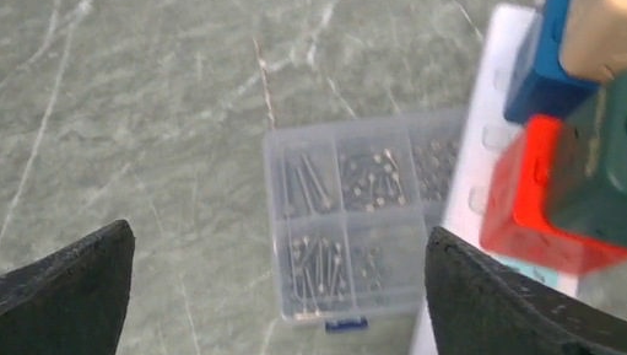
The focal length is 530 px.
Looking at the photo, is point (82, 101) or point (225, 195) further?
point (82, 101)

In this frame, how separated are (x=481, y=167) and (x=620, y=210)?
12.1cm

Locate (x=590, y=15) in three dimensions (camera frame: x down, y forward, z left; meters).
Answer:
(-0.074, 0.242, -0.126)

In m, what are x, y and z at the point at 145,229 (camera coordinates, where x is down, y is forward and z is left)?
(0.039, 0.400, 0.128)

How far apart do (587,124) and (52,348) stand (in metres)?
0.208

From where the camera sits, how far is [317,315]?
35.8 centimetres

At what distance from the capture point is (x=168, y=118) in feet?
1.417

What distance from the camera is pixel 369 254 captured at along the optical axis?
0.382m

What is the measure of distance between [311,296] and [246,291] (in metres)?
0.049

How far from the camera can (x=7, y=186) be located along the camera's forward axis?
0.418m

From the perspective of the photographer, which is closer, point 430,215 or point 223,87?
point 430,215

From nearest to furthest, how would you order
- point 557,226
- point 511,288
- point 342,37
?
point 511,288 → point 557,226 → point 342,37

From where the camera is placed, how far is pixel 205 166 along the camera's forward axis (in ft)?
1.361

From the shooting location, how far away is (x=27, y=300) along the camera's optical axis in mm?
90

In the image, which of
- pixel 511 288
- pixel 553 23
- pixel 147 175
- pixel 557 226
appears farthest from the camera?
pixel 147 175

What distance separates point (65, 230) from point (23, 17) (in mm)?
215

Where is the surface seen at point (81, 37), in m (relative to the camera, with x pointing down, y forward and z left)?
(-0.125, 0.465, 0.207)

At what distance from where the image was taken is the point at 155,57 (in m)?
0.453

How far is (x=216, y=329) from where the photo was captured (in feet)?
1.219

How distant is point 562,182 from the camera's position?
231mm

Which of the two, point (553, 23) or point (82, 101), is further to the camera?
point (82, 101)

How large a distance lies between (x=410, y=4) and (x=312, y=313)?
0.899 ft
